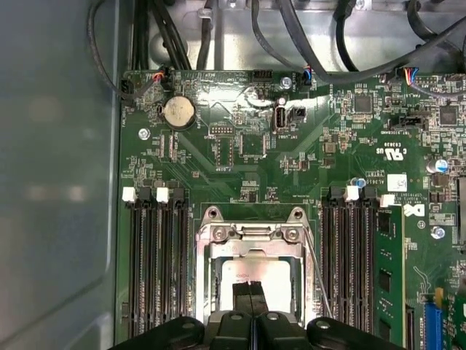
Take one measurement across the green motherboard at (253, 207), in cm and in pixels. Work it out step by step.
Real size ~ 22.6 cm
Endpoints: (118, 205), (460, 212)
Size in the image = sqrt((460 - 118)**2 + (212 - 205)**2) = 342 px
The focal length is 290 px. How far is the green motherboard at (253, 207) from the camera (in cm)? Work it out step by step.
Depth = focal length * real size / size in the image = 290 * 22.6 / 342 = 19.2 cm
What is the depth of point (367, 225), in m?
0.184
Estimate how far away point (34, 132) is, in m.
0.113
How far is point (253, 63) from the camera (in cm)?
20.8
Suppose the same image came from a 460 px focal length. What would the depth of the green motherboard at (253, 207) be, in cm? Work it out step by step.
Depth = focal length * real size / size in the image = 460 * 22.6 / 342 = 30.4 cm
